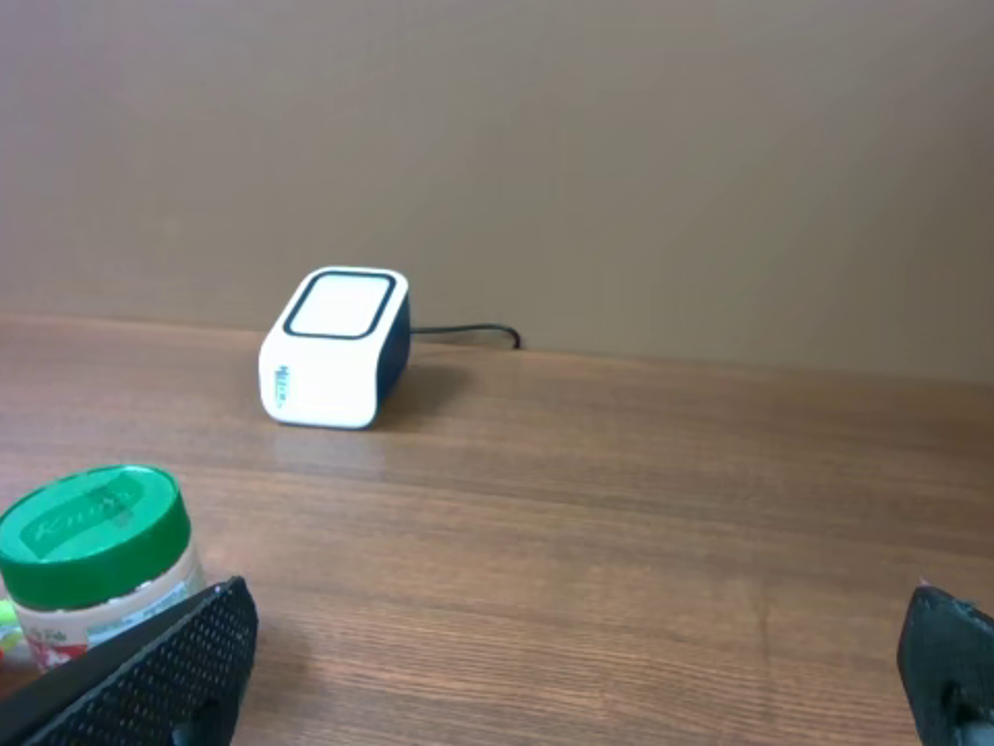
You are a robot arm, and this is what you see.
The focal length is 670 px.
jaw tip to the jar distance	242 mm
